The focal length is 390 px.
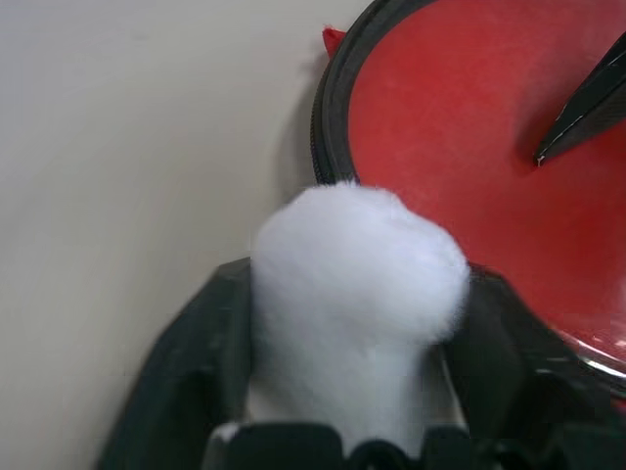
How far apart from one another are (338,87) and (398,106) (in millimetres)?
22

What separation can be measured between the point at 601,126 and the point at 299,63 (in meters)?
0.11

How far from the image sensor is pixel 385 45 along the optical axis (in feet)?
0.49

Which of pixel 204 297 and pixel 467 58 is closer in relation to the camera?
pixel 204 297

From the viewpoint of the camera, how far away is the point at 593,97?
114mm

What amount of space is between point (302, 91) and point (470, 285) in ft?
0.35

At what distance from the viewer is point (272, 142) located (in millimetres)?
147

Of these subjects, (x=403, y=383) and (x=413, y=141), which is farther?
(x=413, y=141)

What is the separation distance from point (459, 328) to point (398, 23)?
0.412 ft

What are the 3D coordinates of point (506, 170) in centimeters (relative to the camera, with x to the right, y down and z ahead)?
(6.3, -2.2, 12.6)

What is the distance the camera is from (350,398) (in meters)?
0.08

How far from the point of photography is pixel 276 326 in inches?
3.17

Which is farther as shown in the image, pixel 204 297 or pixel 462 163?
pixel 462 163

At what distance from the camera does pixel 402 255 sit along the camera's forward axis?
76 mm

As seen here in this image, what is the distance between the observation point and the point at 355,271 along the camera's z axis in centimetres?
7.5

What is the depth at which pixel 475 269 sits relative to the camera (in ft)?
0.28

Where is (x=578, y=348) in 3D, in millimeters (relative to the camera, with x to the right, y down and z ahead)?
(70, 29, 101)
